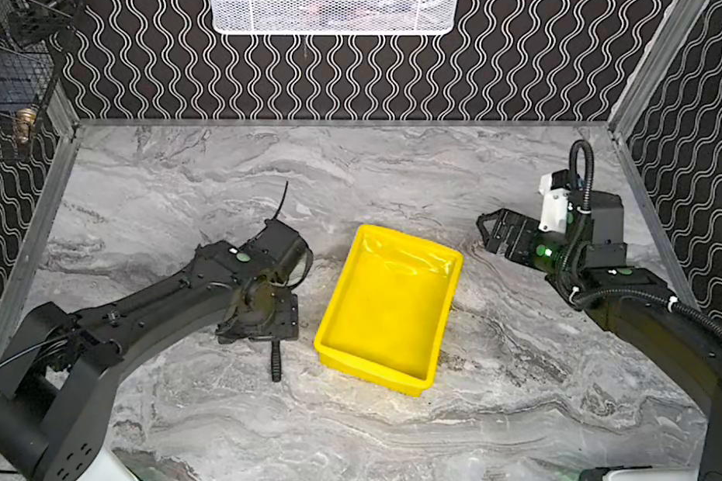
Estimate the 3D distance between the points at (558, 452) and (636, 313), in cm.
33.8
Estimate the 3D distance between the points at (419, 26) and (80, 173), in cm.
70.9
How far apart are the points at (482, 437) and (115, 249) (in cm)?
69.1
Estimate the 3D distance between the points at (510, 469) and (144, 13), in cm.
96.9
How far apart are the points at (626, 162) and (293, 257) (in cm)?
86.6
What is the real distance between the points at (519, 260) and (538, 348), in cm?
20.4
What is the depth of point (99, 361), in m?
0.45
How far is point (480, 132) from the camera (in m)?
1.22
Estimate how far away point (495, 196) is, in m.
1.12
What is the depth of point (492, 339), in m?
0.94
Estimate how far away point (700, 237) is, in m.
1.00
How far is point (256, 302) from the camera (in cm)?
64.9
